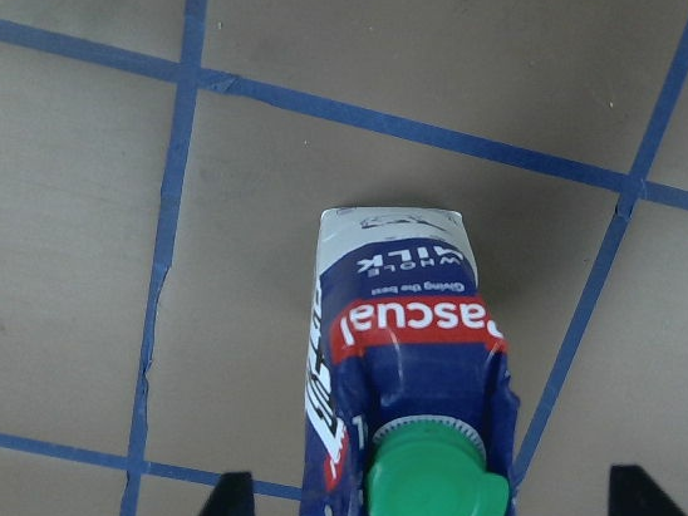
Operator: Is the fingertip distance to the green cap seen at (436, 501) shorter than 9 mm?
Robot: Nope.
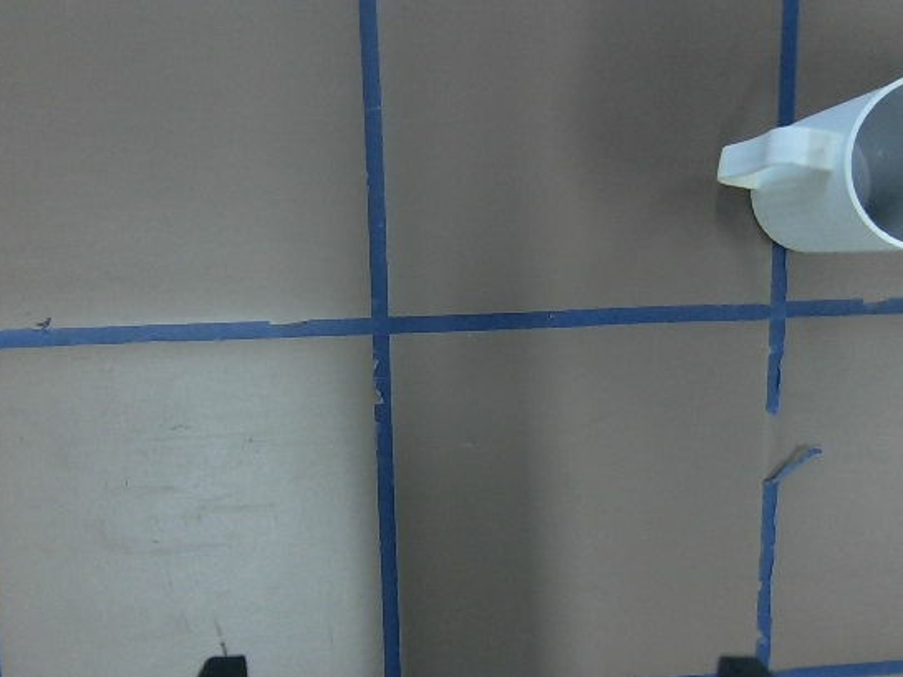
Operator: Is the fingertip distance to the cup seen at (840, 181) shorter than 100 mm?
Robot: Nope.
